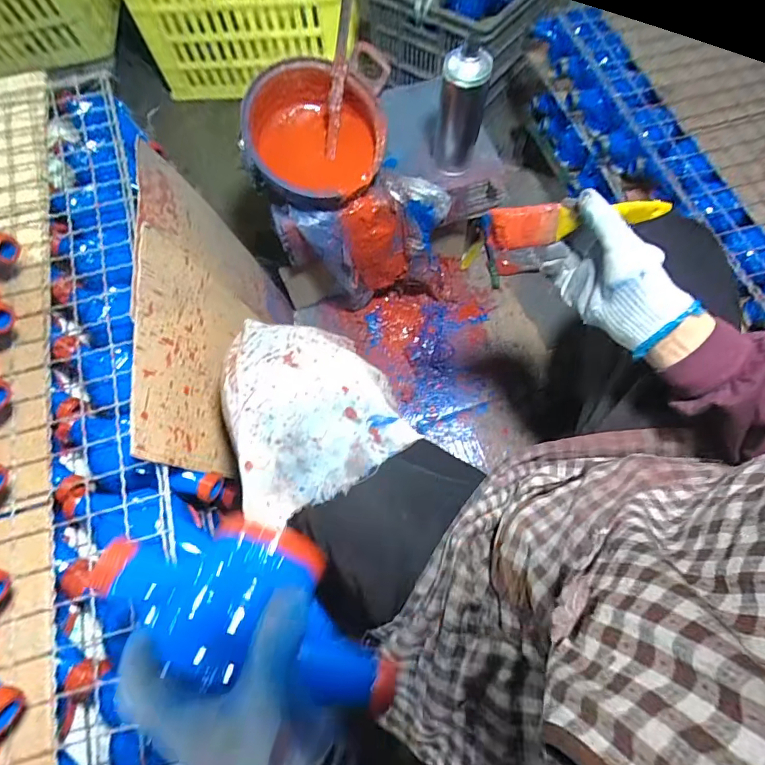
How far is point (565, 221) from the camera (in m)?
0.409
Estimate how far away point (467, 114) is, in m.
0.620
